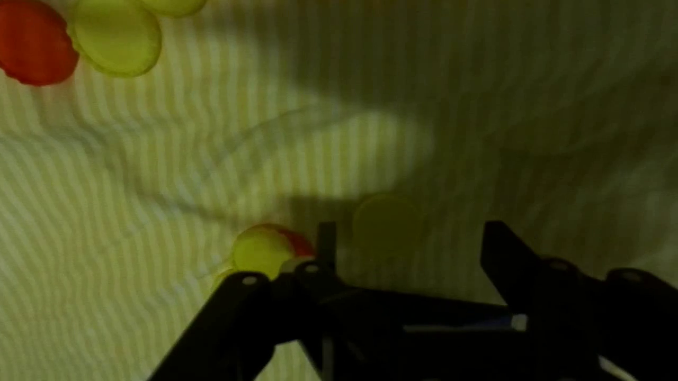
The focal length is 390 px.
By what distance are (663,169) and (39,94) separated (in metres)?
0.255

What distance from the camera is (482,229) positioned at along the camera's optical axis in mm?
179

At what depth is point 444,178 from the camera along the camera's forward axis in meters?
0.170

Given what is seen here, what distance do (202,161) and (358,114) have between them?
0.074 metres

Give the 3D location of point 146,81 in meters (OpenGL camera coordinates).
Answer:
(-0.080, 0.046, -0.160)

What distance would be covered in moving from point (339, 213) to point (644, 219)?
13.1 centimetres

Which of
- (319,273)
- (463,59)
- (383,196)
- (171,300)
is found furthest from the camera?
(171,300)

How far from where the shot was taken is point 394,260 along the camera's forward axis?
0.193 m

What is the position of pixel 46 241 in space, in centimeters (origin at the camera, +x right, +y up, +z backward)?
(-15.1, -2.5, -19.9)

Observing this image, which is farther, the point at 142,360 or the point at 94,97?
the point at 142,360

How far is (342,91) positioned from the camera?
6.18 inches

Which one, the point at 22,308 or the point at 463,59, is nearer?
the point at 463,59

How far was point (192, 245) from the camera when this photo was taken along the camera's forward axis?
0.196m

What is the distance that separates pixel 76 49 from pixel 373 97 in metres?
0.118

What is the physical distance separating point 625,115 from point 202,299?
0.210m

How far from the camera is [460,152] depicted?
0.164 meters

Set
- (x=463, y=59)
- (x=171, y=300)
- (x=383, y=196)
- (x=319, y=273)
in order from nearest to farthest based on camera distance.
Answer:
(x=319, y=273) → (x=463, y=59) → (x=383, y=196) → (x=171, y=300)

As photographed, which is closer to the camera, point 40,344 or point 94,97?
point 94,97

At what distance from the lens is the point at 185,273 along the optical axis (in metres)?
0.202

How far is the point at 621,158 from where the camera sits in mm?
154

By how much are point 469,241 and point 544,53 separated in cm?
8.5

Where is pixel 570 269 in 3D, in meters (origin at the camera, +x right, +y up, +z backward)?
(0.071, -0.024, -0.122)

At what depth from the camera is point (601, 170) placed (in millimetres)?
159
